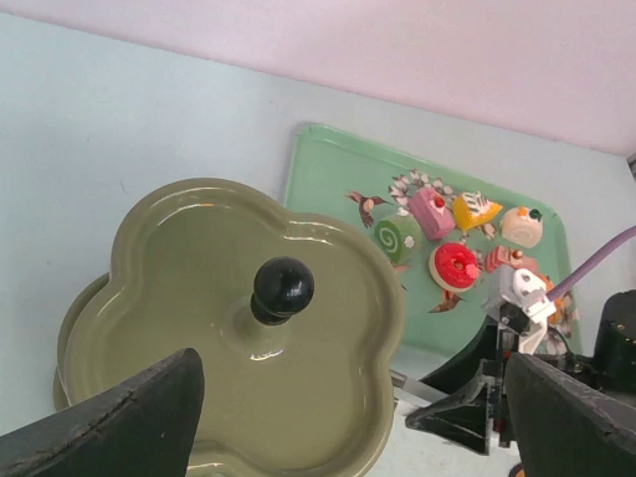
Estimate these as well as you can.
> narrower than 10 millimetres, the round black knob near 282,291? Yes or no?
No
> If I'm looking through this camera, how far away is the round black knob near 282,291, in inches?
10.0 inches
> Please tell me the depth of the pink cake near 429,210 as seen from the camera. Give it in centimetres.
72.6 centimetres
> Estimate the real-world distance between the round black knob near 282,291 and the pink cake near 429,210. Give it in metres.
0.503 metres
